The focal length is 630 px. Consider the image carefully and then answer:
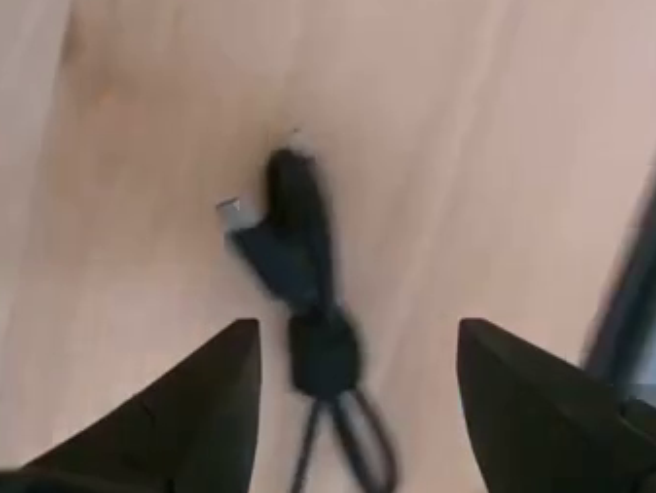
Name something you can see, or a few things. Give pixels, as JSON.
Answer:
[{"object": "USB cable", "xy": [306, 332]}]

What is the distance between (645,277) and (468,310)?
0.055m

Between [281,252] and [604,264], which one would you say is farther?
[604,264]

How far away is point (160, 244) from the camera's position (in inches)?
5.73

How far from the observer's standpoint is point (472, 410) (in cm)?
10.0

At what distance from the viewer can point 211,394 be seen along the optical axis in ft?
0.247

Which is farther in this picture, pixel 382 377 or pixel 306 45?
pixel 382 377

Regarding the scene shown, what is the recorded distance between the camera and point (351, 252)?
161 mm

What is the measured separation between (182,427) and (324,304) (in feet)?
0.300

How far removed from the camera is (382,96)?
0.499ft

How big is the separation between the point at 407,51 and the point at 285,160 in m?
0.040

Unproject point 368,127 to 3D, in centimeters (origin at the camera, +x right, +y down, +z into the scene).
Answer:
(1.0, -2.9, 15.3)

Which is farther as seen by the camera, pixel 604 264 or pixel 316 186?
pixel 604 264

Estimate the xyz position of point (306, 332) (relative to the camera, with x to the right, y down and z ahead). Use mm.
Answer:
(-6, 21, 159)

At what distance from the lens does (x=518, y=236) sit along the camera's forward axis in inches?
6.91

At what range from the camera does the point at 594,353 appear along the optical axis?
0.193m

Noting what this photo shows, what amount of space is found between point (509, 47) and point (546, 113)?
21 mm

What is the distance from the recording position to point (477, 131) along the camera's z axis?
0.163m
